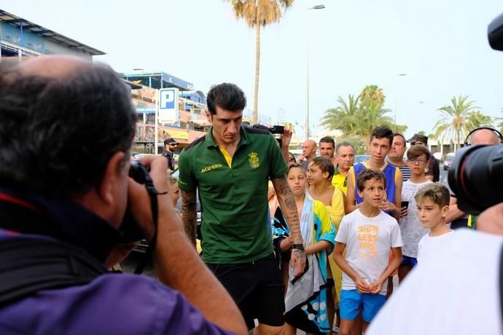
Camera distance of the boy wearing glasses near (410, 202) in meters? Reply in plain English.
Depth: 4.87m.
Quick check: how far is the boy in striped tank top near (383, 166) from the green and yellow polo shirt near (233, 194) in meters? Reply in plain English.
It comes to 1.53m.
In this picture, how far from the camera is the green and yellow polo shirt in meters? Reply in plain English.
Its depth is about 3.83m.
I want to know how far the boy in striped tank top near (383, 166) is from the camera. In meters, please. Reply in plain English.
Approximately 4.92m.
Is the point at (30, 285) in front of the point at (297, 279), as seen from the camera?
yes
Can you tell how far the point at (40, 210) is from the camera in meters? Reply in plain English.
The camera is 2.06m from the point at (40, 210).
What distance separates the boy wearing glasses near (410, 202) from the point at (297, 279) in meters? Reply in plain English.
I'd say 1.12m.
